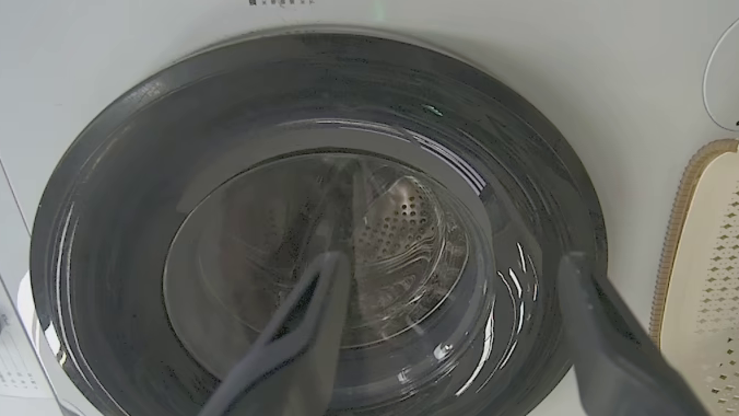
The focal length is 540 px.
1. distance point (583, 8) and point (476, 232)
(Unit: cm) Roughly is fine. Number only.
20
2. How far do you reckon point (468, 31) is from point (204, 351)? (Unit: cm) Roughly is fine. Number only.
36
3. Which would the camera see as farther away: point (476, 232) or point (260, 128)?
point (476, 232)
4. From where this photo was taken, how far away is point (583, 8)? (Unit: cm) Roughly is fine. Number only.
38
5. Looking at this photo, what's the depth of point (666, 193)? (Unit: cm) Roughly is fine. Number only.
46
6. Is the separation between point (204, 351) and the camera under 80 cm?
yes
